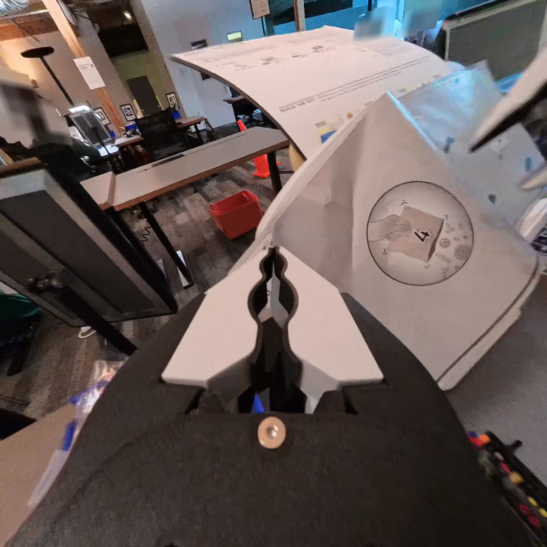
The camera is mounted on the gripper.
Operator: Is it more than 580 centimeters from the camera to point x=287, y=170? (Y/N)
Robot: N.
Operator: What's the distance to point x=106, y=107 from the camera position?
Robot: Close to 466.0 centimeters.
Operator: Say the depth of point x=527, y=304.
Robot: It's about 37.2 centimeters away.
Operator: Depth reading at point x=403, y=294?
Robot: Looks like 16.0 centimeters.
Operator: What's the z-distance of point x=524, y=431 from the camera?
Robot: Roughly 26.4 centimeters.
